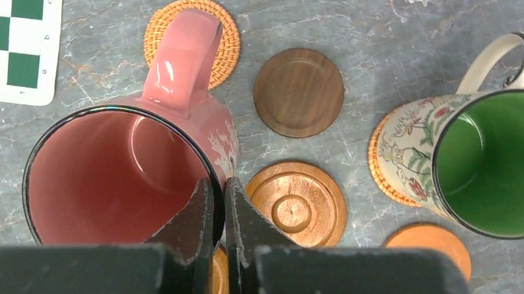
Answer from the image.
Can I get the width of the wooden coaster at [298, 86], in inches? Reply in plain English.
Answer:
A gripper closing on the wooden coaster at [298, 86] needs an opening of about 3.5 in.
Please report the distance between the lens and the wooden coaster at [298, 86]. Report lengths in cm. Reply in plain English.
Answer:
The wooden coaster at [298, 86] is at a depth of 34.0 cm.
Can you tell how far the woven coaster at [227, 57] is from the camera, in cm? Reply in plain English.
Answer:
Measured from the camera, the woven coaster at [227, 57] is 34.4 cm away.
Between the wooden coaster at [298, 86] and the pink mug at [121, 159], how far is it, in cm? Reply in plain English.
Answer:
distance from the pink mug at [121, 159] to the wooden coaster at [298, 86] is roughly 21.2 cm
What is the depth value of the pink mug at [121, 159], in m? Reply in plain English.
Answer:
From the viewpoint of this photo, the pink mug at [121, 159] is 0.187 m away.
